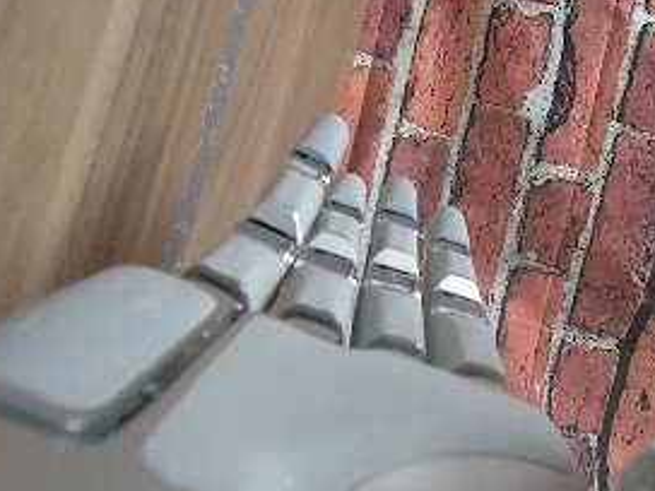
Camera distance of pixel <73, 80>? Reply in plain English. From the lens, pixel <73, 80> is about 16.2 cm away.
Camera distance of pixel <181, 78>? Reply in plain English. From the lens, pixel <181, 78> is about 21.7 cm away.
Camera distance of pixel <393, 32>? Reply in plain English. From the lens, pixel <393, 32> is about 52.4 cm away.
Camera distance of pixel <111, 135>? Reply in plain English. From the lens, pixel <111, 135> is about 18.5 cm away.
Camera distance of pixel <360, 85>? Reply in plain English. From the lens, pixel <360, 85> is about 53.1 cm away.
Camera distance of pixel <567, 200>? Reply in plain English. From the lens, pixel <567, 200> is about 47.0 cm away.
